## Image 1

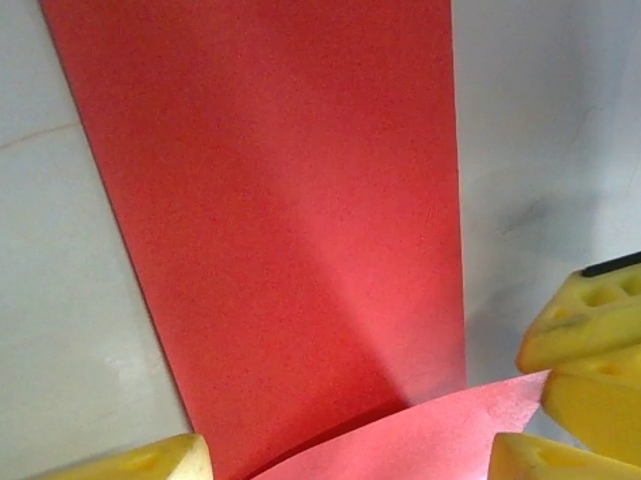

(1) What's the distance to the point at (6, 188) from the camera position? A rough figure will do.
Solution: around 3 inches
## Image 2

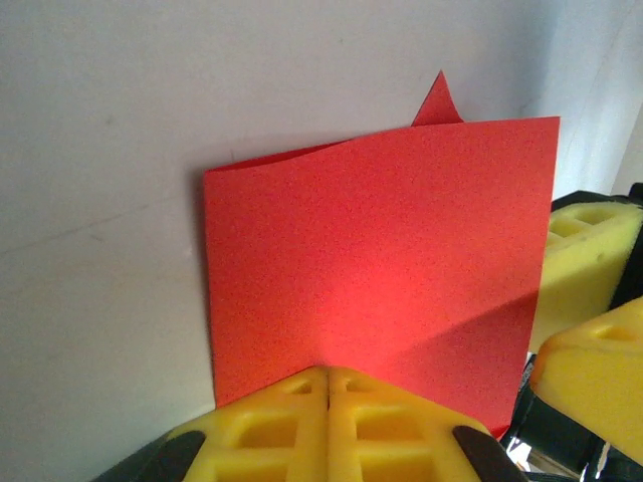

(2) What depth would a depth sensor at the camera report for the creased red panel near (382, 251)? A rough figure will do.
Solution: around 3 inches
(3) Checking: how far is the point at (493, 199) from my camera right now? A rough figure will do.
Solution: around 4 inches
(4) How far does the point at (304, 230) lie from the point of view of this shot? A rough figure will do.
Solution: around 3 inches
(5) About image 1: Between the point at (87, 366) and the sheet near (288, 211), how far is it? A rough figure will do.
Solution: around 2 inches
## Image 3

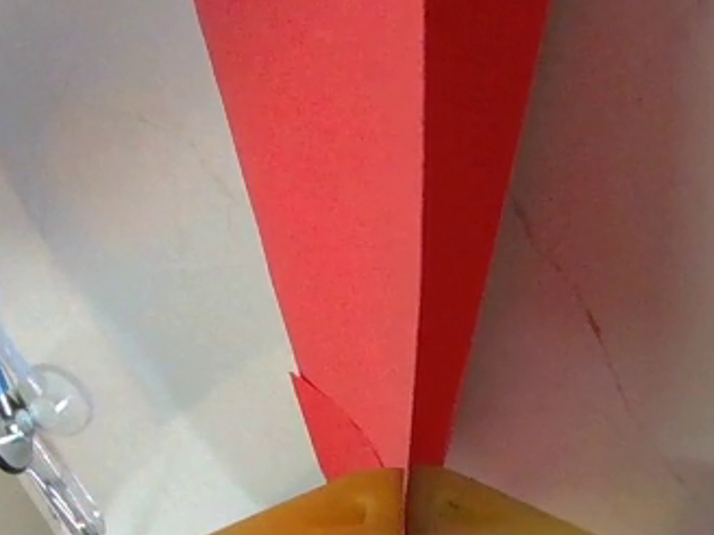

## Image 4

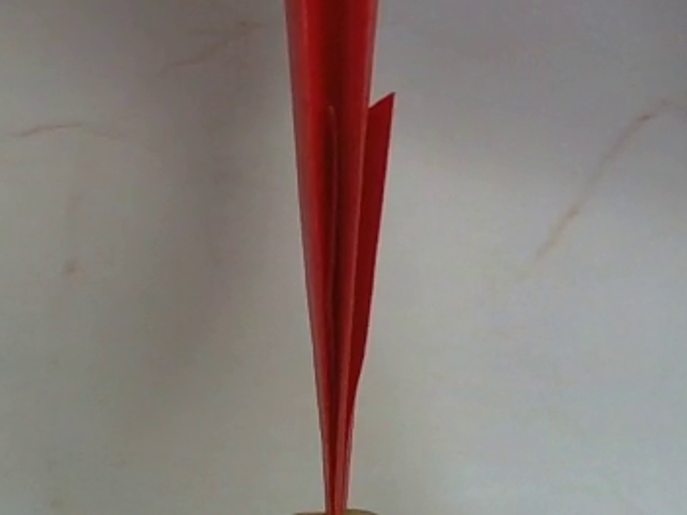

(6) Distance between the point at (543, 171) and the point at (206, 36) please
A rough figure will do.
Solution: around 4 inches
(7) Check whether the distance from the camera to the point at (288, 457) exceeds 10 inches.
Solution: no
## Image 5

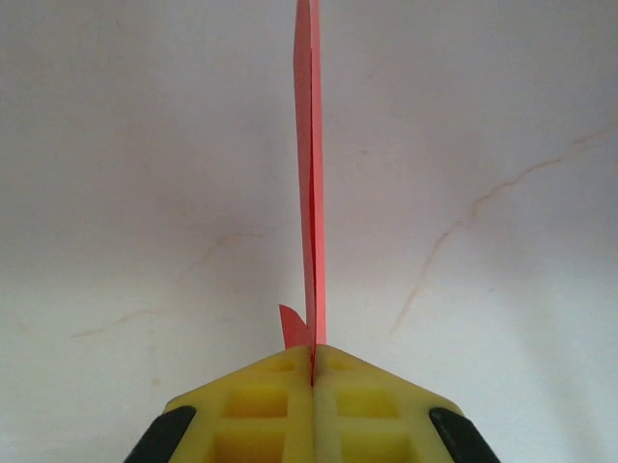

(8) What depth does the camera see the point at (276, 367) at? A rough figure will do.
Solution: around 3 inches
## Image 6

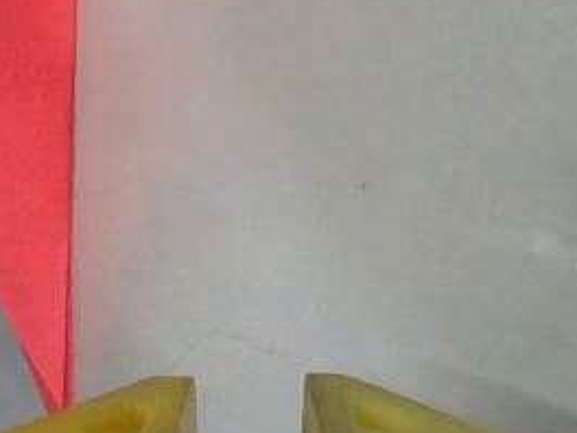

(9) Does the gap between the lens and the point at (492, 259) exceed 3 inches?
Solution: yes
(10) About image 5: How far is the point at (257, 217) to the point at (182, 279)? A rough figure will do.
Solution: around 2 inches
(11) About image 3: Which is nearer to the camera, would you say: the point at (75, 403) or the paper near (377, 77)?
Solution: the paper near (377, 77)
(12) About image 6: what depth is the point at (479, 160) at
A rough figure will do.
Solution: around 4 inches
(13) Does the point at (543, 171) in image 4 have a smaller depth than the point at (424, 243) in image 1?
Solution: no
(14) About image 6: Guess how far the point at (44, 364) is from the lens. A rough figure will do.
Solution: around 9 inches
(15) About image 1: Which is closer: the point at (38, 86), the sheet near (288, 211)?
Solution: the point at (38, 86)
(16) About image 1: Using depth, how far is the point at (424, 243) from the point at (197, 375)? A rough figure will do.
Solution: around 3 inches
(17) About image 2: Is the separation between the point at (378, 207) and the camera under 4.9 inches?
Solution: yes
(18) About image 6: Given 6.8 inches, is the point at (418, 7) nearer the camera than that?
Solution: yes
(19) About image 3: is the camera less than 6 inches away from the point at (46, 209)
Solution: no
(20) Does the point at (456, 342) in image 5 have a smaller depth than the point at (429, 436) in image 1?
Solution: no
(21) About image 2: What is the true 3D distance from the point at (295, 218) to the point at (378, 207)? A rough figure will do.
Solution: around 1 inch
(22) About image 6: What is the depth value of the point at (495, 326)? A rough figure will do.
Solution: around 5 inches
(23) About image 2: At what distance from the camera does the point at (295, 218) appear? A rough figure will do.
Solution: around 3 inches
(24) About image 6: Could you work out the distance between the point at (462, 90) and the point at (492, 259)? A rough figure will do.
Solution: around 1 inch
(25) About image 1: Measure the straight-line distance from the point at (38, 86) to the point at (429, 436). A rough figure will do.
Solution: around 6 inches
